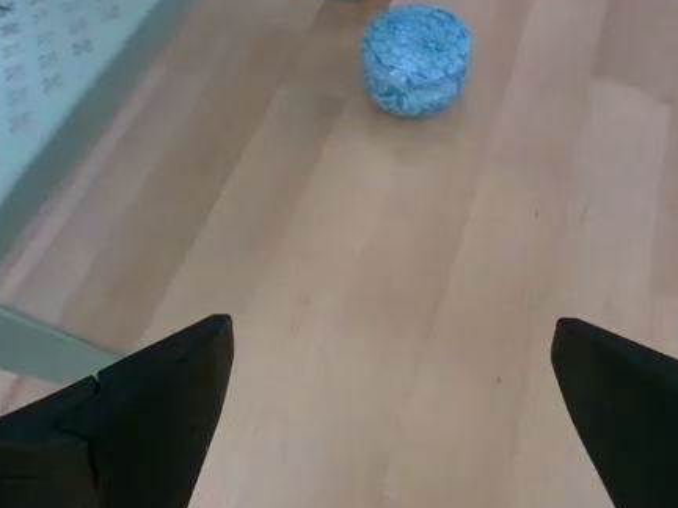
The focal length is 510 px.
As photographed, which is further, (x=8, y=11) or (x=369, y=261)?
(x=369, y=261)

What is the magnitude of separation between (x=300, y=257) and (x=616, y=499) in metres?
0.20

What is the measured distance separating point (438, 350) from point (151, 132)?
0.22 m

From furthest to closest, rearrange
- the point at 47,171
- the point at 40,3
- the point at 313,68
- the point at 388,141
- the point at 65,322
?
the point at 313,68 > the point at 388,141 > the point at 65,322 > the point at 40,3 > the point at 47,171

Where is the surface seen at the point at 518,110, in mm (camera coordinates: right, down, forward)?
(108, -86, 302)

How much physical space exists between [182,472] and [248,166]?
0.775 feet

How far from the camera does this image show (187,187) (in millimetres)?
299

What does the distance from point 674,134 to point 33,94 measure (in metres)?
0.31

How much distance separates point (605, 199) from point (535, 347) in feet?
0.31

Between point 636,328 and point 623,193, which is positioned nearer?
point 636,328

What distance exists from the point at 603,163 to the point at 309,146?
0.17 meters

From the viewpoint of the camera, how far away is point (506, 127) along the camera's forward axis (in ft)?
0.98

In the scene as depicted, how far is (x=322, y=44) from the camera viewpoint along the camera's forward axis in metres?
0.34

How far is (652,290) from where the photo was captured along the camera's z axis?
9.75 inches

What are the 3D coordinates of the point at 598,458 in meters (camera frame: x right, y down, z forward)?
(0.047, 0.037, 0.090)

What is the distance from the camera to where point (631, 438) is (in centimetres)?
8.1

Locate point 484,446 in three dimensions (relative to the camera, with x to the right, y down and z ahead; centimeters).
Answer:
(6.4, 8.5, 22.4)

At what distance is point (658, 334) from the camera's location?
0.24 m

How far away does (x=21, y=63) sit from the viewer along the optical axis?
0.523 ft

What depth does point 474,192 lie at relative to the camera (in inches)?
11.05

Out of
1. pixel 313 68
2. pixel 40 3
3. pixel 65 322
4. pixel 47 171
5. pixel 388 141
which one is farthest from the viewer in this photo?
pixel 313 68

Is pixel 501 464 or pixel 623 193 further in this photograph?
pixel 623 193

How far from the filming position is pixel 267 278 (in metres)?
0.27
